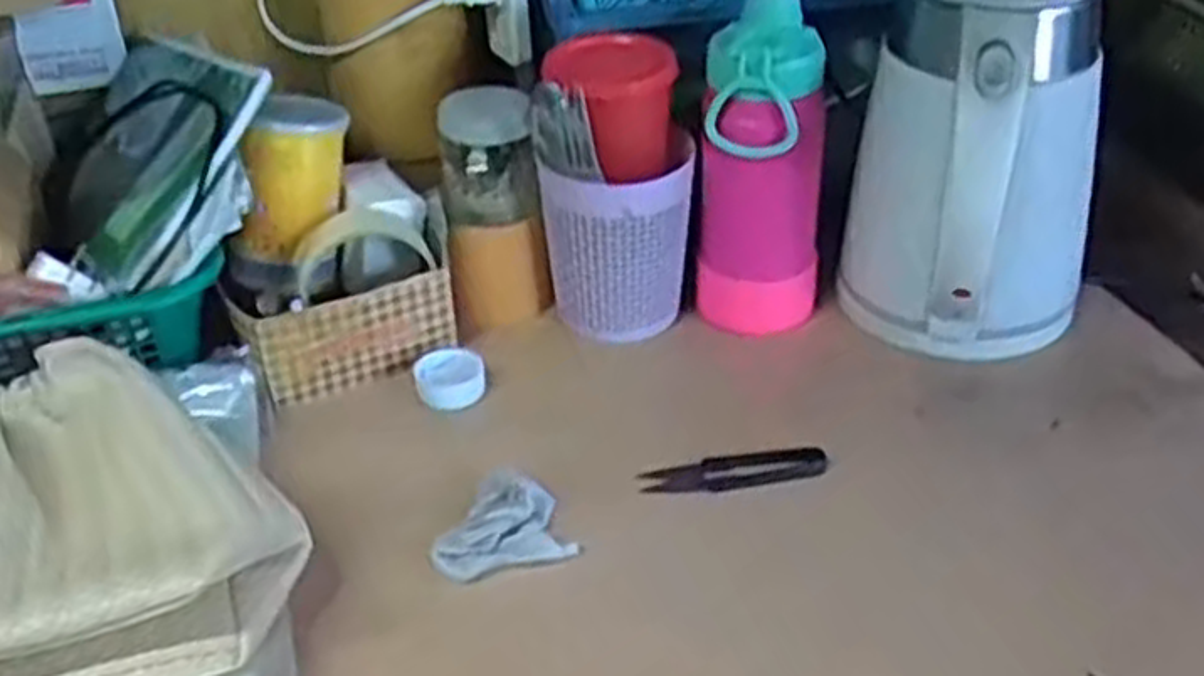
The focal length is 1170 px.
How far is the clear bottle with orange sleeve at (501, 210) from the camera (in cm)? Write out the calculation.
Endpoints: (479, 85), (507, 326)
Real span: about 15.5 cm
Apparent span = sqrt((507 - 479)^2 + (326 - 85)^2) = 243 px
Distance from the camera = focal length * real span / apparent span = 1170 * 15.5 / 243 = 74.6 cm
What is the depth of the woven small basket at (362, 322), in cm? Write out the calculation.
Endpoints: (229, 320), (446, 227)
Real span: about 14.6 cm
Apparent span = sqrt((446 - 229)^2 + (320 - 227)^2) = 236 px
Distance from the camera = focal length * real span / apparent span = 1170 * 14.6 / 236 = 72.4 cm
